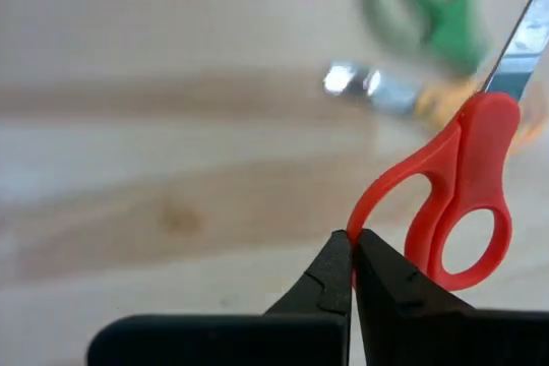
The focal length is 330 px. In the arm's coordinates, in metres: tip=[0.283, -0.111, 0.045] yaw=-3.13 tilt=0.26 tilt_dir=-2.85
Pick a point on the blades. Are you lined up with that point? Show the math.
Blades: pixel (517, 56)
Going straight down, the gripper lands at: (307, 191)
Offset right in the picture ~ 0.122 m
Offset up in the picture ~ 0.068 m
Picture right, in the arm's axes = (cos(yaw), sin(yaw)) = (cos(-3.13), sin(-3.13)) = (-1.000, -0.012)
Picture up, in the arm's axes = (-sin(yaw), cos(yaw)) = (0.012, -1.000)
Move = offset right * picture right + offset up * picture up = 0.122 * (-1.000, -0.012) + 0.068 * (0.012, -1.000) = (-0.121, -0.069) m
Goal = tip + move = (0.283, -0.111) + (-0.121, -0.069) = (0.162, -0.180) m
Length of the move = sqrt((-0.121)**2 + (-0.069)**2) = 0.139 m
Lined up (within 0.02 m)? 0.139 >= 0.02, so no
